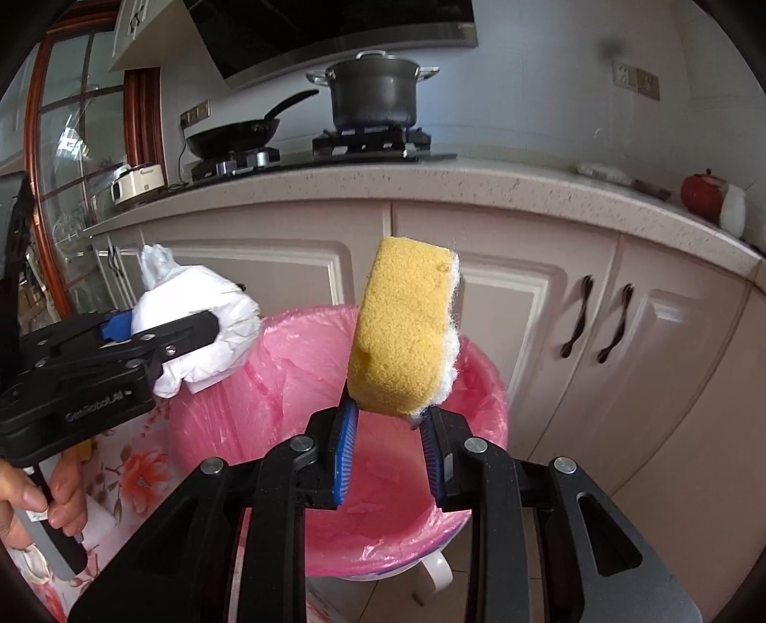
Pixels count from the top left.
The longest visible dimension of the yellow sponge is 6cm.
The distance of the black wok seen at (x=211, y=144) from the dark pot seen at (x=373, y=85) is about 49cm.
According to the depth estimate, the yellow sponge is 8cm from the camera.
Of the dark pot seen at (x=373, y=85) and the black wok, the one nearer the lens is the dark pot.
